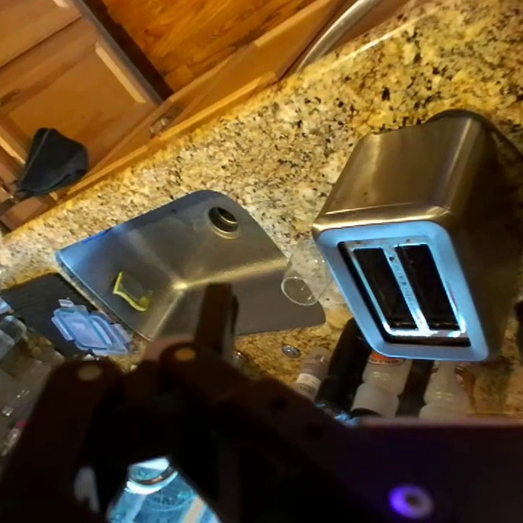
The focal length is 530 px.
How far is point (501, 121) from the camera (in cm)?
65.4
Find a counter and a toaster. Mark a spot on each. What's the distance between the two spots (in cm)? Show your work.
Counter: at (510, 58), depth ≈ 59.9 cm
Toaster: at (423, 225), depth ≈ 55.7 cm
Difference in the image plane ≈ 21.9 cm
Depth difference = 59.9 - 55.7 = 4.2 cm
Straight-line distance = √(difference in the image plane² + depth difference²) = √(21.9² + 4.2²) = 22.3 cm
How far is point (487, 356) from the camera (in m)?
0.666
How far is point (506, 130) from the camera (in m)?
0.659
